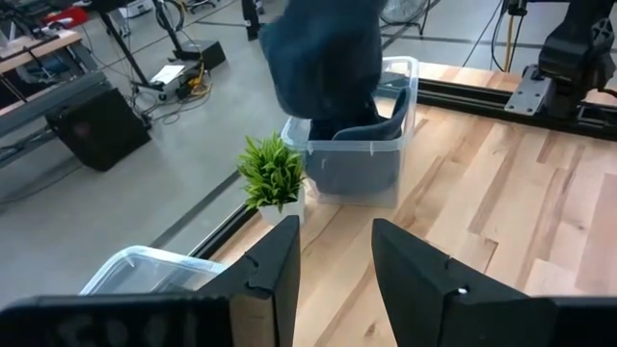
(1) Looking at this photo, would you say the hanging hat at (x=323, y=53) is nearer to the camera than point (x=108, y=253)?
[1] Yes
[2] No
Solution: [1] Yes
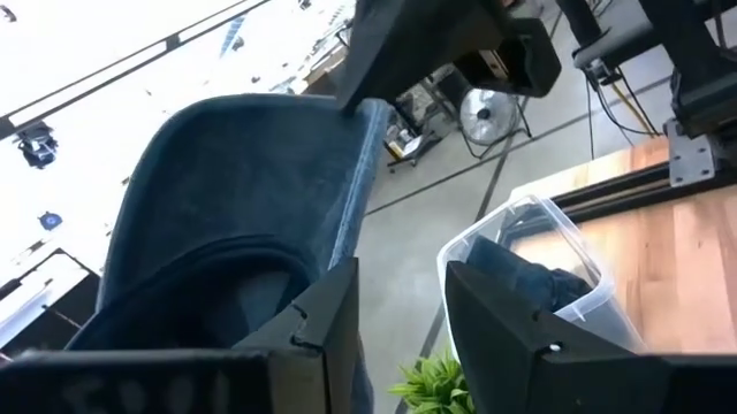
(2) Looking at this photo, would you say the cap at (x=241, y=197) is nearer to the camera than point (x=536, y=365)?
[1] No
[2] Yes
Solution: [1] No
